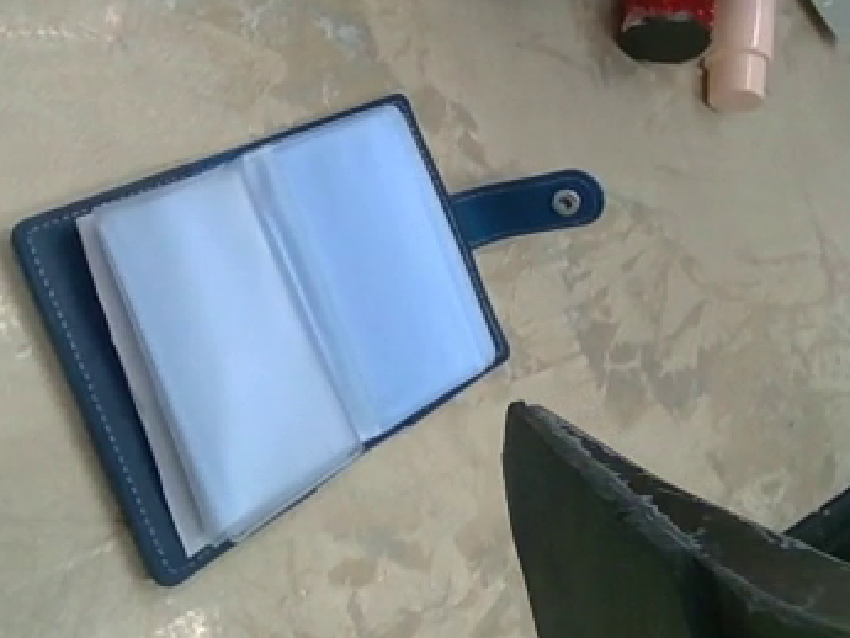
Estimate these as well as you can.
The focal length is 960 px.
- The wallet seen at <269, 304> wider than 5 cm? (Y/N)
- Y
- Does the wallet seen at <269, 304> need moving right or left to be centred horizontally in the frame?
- Right
